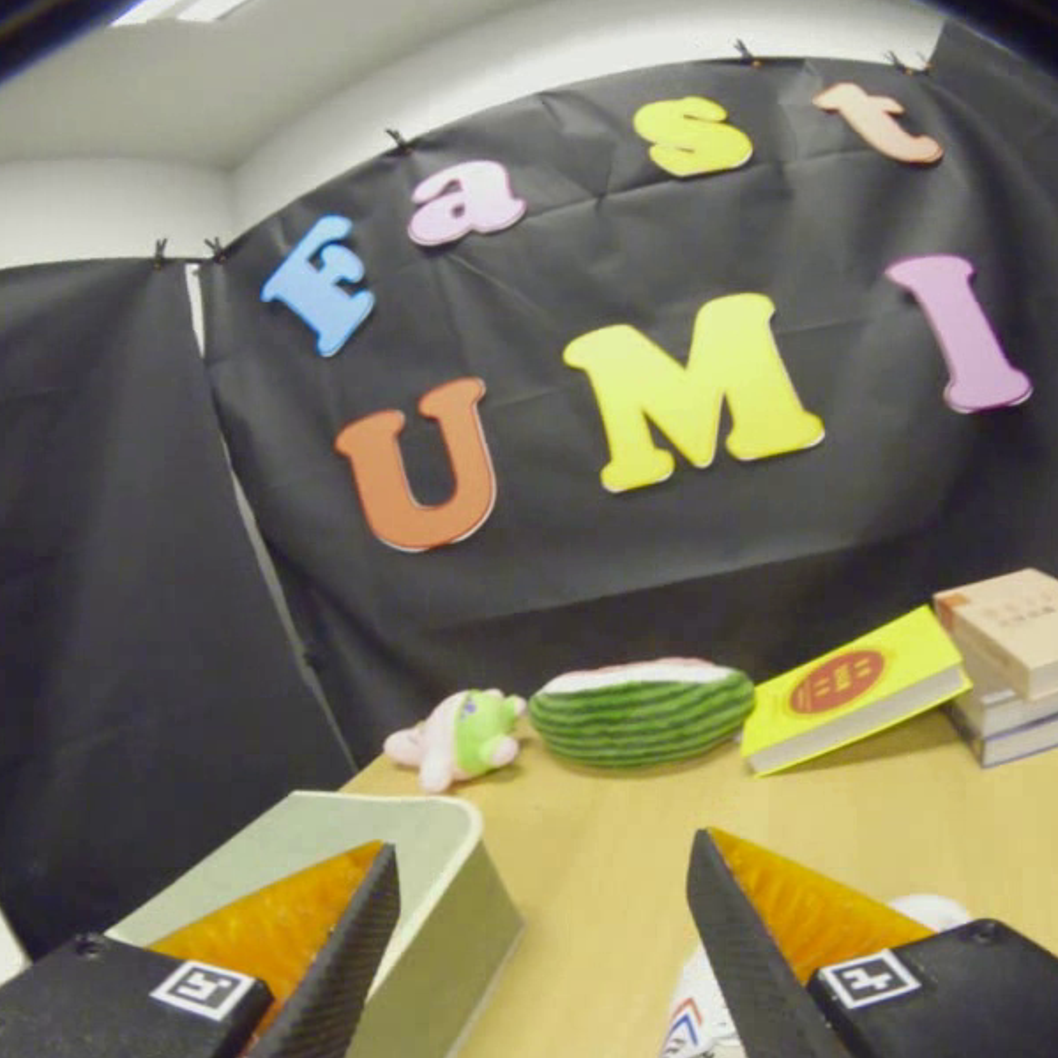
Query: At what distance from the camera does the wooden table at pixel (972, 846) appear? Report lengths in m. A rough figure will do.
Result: The camera's distance to the wooden table comes out to 0.35m.
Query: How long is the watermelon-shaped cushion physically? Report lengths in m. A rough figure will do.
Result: The actual length of the watermelon-shaped cushion is close to 0.29m.
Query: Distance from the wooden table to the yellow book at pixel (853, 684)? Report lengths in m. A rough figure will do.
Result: Straight-line distance, the yellow book to the wooden table: 0.28m.
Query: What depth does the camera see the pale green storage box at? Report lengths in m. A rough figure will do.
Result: The pale green storage box lies at roughly 0.33m from the camera.
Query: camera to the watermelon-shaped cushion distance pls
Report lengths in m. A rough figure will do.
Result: The depth of the watermelon-shaped cushion is 0.66m.
